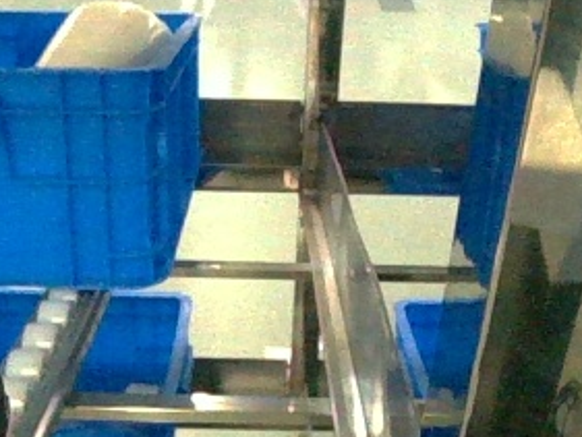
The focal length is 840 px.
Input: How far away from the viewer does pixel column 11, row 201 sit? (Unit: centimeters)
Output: Approximately 58.6 cm.
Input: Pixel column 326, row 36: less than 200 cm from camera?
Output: Yes.
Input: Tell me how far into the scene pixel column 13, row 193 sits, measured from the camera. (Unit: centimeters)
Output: Close to 58.3 cm.
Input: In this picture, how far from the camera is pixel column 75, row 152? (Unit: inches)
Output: The camera is 22.6 in from pixel column 75, row 152.
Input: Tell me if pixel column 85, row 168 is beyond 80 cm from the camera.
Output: No.
